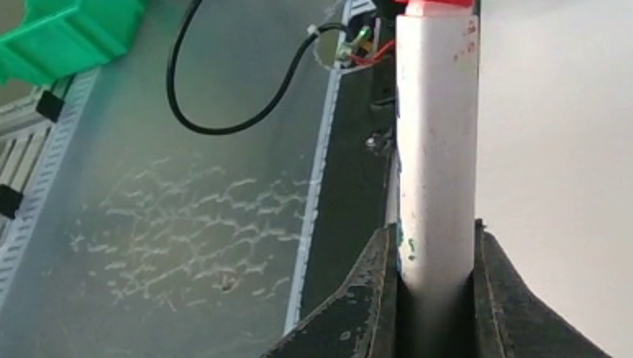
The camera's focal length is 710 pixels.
Question: Point <79, 176> and point <269, 161>: which is further from the camera? Reply in plain English.
Answer: Point <79, 176> is the more distant one.

Question: Between point <74, 17> and the pen at <435, 148>, what's the distance? (Unit: mm) Reply in plain English.
Answer: Approximately 754 mm.

Question: what is distance of point <74, 17> to the camera
(Unit: mm) Reply in plain English.
Answer: 791 mm from the camera.

